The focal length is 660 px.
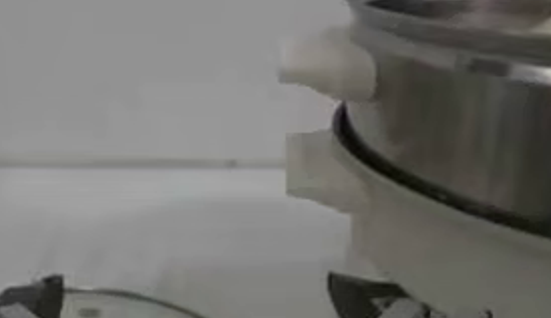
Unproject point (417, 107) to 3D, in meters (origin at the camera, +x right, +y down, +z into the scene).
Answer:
(0.059, -0.022, 0.294)

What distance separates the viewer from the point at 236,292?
488 mm

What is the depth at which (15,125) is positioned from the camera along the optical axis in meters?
0.68

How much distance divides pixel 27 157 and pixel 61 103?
76mm

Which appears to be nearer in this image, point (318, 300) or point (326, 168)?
point (326, 168)

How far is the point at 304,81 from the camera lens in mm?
323

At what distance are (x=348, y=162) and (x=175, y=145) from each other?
392 mm

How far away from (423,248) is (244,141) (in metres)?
0.42

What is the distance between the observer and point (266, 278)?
508mm

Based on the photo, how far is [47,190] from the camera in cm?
63.6

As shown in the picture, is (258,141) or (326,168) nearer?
(326,168)

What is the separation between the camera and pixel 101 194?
25.07 inches

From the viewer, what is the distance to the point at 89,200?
621mm

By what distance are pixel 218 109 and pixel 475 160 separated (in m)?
0.44

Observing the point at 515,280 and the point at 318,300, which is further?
the point at 318,300

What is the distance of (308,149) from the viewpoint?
38.1 centimetres

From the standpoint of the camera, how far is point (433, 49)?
278mm

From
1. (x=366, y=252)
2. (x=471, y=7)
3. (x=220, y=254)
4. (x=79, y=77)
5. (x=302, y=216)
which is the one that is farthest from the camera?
(x=79, y=77)

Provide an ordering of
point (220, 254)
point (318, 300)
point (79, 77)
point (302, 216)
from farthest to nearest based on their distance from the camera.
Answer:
point (79, 77)
point (302, 216)
point (220, 254)
point (318, 300)

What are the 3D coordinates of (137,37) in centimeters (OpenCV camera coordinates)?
(-14.1, -12.4, 65.8)

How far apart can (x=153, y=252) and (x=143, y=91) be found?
0.21 m

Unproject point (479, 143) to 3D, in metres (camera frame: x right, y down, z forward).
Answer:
(0.077, -0.006, 0.271)

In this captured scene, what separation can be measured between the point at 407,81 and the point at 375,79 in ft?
0.08
